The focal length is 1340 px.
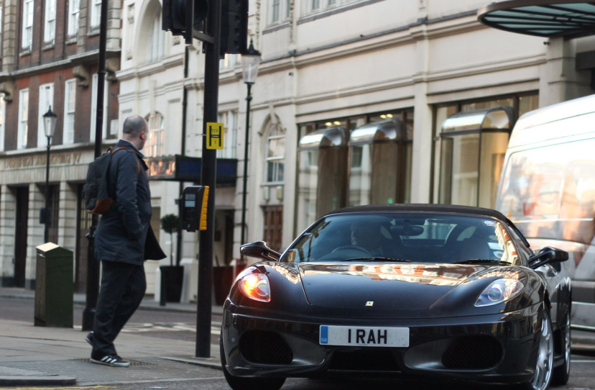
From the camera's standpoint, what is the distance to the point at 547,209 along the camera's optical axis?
643 inches

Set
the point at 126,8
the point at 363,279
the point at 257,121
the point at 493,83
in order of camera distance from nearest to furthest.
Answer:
the point at 363,279, the point at 493,83, the point at 257,121, the point at 126,8

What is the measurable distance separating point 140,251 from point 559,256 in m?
3.38

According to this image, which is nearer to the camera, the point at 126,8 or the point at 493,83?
the point at 493,83

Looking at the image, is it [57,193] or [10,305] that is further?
[57,193]

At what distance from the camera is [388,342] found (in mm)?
7932

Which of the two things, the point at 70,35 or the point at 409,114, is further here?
the point at 70,35

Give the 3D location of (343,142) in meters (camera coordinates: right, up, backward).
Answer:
(1.15, 1.29, -33.38)

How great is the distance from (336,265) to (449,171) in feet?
67.1

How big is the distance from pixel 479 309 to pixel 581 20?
53.0 ft

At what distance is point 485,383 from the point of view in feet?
27.3

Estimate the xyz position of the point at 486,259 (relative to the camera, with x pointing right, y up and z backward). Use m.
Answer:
(1.28, -0.44, -9.09)

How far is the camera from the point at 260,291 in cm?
848

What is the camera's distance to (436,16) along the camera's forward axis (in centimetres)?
2915

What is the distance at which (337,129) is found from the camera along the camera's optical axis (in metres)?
33.6

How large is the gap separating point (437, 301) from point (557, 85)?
17.6 m

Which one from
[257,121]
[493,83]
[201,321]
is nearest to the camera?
[201,321]

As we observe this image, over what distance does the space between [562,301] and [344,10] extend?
23.5 m

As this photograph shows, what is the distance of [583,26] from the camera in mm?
23980

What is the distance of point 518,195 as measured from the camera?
1760 cm

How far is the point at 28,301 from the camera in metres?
34.6

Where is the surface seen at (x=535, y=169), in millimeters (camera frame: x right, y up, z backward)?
(3012, 322, -17032)

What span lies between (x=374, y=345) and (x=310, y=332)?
0.40m
